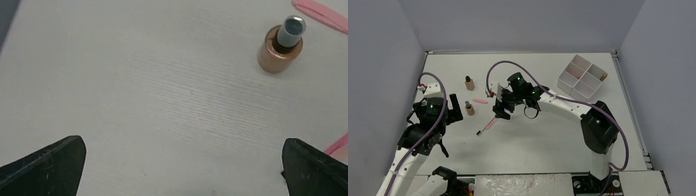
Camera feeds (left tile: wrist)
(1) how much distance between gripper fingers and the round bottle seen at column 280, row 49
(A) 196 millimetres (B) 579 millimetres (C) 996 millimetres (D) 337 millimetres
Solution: A
